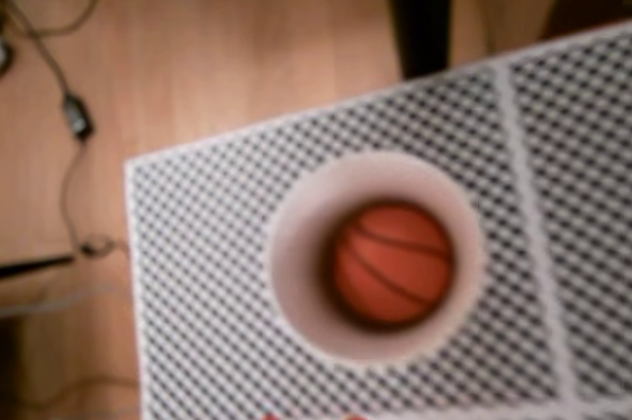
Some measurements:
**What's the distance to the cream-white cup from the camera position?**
19.5 cm.

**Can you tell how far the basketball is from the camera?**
19.3 cm.

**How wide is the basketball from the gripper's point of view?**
6.9 cm.

